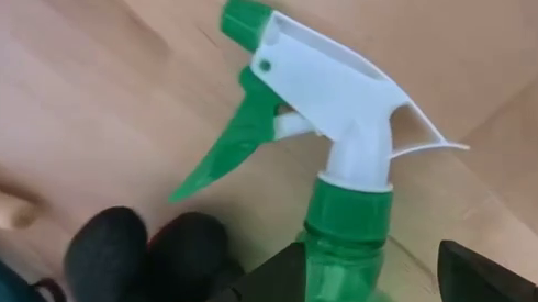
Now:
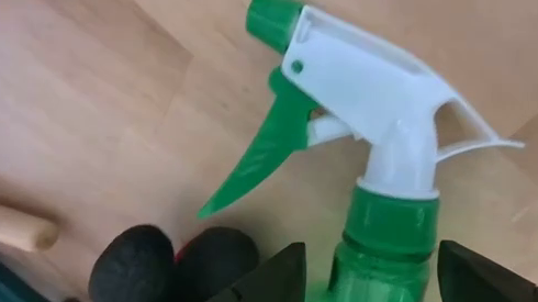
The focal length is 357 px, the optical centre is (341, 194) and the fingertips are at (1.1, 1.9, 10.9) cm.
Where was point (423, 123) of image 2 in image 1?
[379, 123]
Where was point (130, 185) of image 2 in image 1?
[107, 168]
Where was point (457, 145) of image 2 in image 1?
[409, 145]
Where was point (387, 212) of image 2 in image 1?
[345, 203]
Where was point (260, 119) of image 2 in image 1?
[231, 112]
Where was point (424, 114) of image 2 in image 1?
[380, 115]
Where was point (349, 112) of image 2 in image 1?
[313, 110]
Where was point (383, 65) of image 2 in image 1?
[344, 69]
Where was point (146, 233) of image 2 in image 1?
[121, 214]
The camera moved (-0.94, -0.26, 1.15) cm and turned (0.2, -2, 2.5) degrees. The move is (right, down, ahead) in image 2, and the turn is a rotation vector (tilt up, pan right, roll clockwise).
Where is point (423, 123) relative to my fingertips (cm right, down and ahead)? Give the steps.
Same point in image 1: (379, 123)
Lens distortion: small
With the camera's turn undone = (379, 123) rotated by (-0.2, 2, -2.5) degrees = (388, 122)
Parallax in x = 388 - 423 = -35 px
Pixels from centre = 388 - 341 = 47 px
Depth = (focal length * move right - pixels from centre * move ahead) / parallax = (357 * (-0.94) - 47 * 1.15) / (-35) = (-335.58 - 54.05) / (-35) = -389.63 / (-35) = 11.1 cm
Right of the camera = (x - centre x) * depth / focal length = (423 - 341) * 11.1 / 357 = 2.5 cm
Down from the camera = (y - centre y) * depth / focal length = (123 - 194) * 11.1 / 357 = -2.2 cm
From the fingertips = (right, down, depth) - fingertips = (2.5, -2.2, 11.1) - (1.1, 1.9, 10.9) = (1.4, -4.1, 0.2) cm
Is that point where the fingertips would close? no
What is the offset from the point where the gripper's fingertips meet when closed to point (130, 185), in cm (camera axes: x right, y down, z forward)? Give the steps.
Same point in image 1: (107, 168)
Lens distortion: small
With the camera's turn undone = (107, 168) rotated by (-0.2, 2, -2.5) degrees = (124, 180)
Parallax in x = 124 - 130 = -6 px, too small to triangulate
Depth: about 16.7 cm
Right of the camera: about -10.0 cm
Down from the camera: about -0.5 cm
From the fingertips = (right, down, depth) - fingertips = (-10.0, -0.5, 16.7) - (1.1, 1.9, 10.9) = (-11.1, -2.4, 5.8) cm
Is that point where the fingertips would close? no
